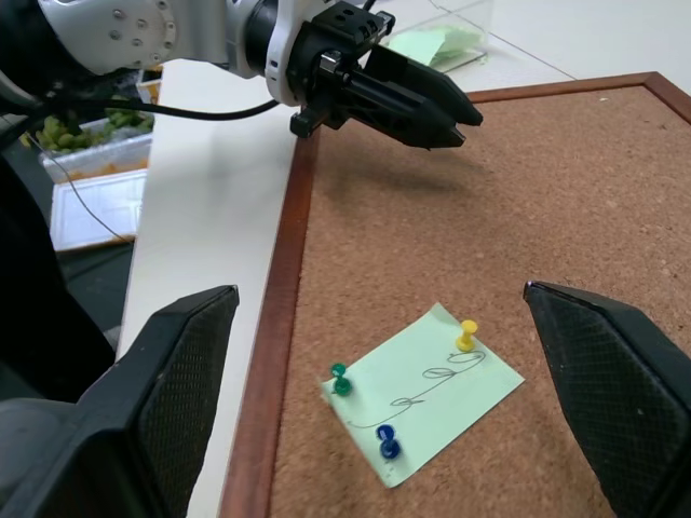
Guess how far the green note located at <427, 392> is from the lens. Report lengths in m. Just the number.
0.169

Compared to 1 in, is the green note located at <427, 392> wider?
yes

